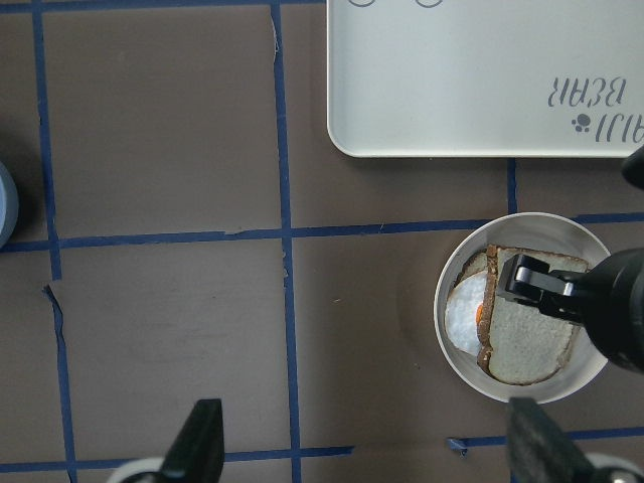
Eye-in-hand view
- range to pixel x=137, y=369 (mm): 497
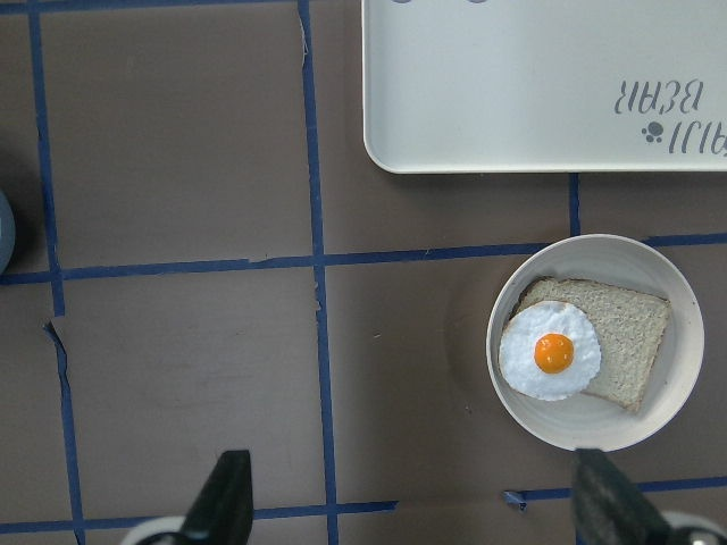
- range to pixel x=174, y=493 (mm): 501
